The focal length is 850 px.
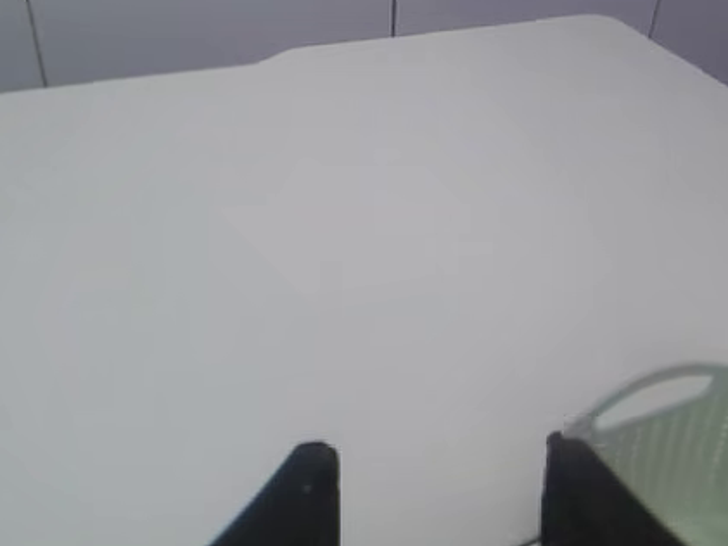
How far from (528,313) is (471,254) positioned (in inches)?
2.87

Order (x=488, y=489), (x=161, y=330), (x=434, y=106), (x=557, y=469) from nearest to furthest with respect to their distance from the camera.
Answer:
1. (x=557, y=469)
2. (x=488, y=489)
3. (x=161, y=330)
4. (x=434, y=106)

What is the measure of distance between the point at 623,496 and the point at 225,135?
0.681m

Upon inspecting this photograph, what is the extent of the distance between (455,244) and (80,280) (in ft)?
0.849

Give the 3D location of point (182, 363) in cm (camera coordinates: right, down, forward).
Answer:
(-10.7, 5.4, 51.6)

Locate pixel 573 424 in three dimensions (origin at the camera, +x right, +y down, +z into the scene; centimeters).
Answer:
(9.0, 6.5, 36.0)

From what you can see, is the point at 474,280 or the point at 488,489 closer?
the point at 488,489

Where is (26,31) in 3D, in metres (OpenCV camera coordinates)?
(-0.345, -0.248, 0.913)

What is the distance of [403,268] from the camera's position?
0.598m

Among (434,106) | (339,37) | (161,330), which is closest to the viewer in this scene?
(161,330)

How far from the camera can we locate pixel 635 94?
33.34 inches

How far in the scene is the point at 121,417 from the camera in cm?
48.1

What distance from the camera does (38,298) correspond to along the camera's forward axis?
56.2 cm

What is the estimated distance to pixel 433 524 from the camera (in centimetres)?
42.6

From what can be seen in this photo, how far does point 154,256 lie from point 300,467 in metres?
0.512

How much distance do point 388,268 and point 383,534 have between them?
0.221 m

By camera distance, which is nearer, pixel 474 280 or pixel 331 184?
pixel 474 280

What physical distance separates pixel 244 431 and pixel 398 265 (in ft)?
0.595

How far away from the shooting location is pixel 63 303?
1.830 ft

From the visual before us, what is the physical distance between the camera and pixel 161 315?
55.1 cm

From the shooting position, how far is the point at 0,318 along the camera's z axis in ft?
1.785

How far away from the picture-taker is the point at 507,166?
0.719 meters
